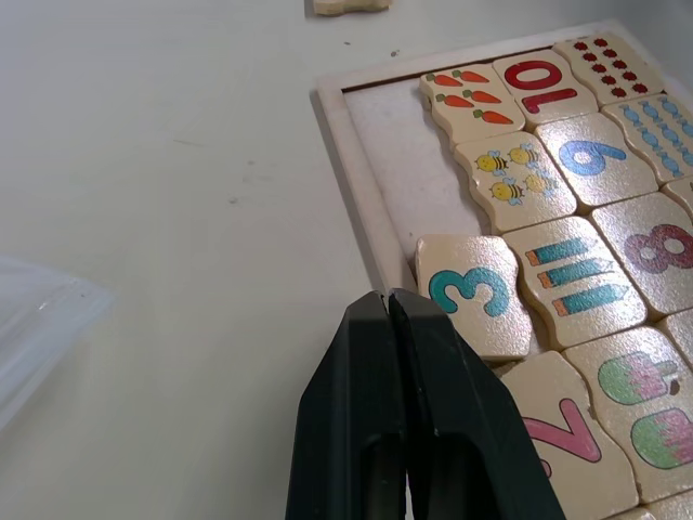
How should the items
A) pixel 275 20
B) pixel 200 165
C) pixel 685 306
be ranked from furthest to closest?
pixel 275 20
pixel 200 165
pixel 685 306

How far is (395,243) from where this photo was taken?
127 millimetres

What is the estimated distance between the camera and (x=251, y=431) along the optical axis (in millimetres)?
106

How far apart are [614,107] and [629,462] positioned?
11.7 centimetres

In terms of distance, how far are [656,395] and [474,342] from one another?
4.4 centimetres

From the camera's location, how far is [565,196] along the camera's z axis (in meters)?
0.131

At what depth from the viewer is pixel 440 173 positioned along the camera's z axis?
14.0cm

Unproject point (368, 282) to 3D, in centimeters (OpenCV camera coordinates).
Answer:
(0.7, 0.7, 12.4)

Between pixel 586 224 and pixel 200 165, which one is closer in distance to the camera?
pixel 586 224

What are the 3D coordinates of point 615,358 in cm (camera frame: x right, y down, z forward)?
(6.8, 2.5, 10.7)

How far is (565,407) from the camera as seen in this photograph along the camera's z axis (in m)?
0.102

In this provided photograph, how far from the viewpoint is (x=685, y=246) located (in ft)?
0.398

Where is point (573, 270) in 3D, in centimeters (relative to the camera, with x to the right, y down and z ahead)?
(6.4, 0.3, 11.9)

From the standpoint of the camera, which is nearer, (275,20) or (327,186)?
(327,186)

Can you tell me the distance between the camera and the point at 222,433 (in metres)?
0.106

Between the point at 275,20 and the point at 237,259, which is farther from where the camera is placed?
the point at 275,20

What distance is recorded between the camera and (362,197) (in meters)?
0.137

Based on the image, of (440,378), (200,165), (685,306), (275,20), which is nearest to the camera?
(440,378)

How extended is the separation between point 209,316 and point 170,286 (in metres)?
0.016

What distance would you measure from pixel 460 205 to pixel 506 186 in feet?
0.050

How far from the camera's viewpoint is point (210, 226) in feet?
0.445

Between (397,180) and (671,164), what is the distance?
0.291 ft
